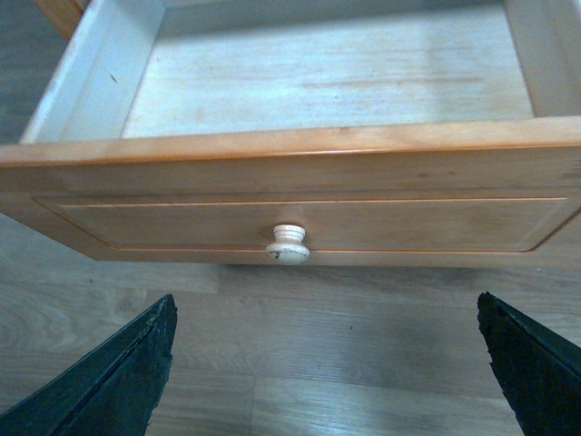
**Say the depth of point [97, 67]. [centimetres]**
28.7 centimetres

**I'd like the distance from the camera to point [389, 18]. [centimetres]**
33.0 centimetres

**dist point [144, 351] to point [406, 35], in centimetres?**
33.5 centimetres

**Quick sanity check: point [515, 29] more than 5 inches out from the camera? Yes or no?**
Yes

